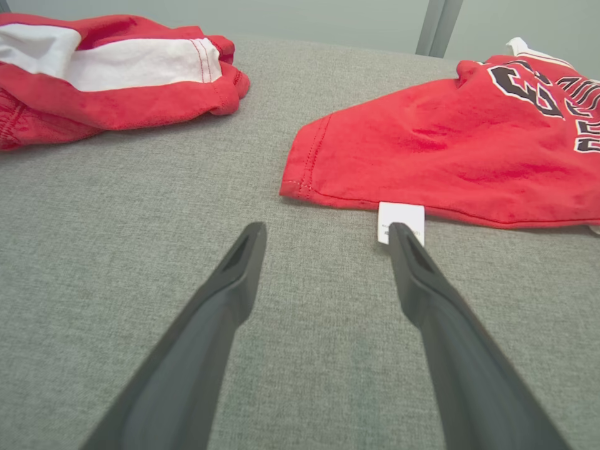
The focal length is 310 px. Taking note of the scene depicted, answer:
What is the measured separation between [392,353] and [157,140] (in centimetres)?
20.6

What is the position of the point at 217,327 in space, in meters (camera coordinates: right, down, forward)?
(-0.019, 0.024, 0.073)

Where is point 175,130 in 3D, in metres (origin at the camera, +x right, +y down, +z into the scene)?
(-0.093, -0.071, 0.228)

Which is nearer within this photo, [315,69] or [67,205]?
[67,205]

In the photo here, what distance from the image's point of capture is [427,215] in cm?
18.4

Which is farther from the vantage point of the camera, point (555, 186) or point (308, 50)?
point (308, 50)

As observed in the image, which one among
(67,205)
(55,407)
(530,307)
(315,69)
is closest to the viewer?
(55,407)

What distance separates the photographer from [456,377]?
0.195 feet

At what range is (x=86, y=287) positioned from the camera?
15.6 centimetres

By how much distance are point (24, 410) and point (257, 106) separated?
233 millimetres

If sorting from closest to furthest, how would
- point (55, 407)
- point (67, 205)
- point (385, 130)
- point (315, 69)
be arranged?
1. point (55, 407)
2. point (67, 205)
3. point (385, 130)
4. point (315, 69)

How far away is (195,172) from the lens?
0.20 meters

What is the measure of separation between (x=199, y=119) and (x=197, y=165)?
5.5 centimetres

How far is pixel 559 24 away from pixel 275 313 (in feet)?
2.80

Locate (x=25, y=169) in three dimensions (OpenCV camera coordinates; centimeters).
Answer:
(-18.2, -3.7, 20.3)

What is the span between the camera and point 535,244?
6.79 inches

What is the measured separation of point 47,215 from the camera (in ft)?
0.59

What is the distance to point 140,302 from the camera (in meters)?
0.15

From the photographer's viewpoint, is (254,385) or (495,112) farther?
(495,112)

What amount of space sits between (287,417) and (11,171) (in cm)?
23.1

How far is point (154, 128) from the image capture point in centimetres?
23.0

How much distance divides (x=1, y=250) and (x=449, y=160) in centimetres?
27.4

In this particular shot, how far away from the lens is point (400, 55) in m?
0.37
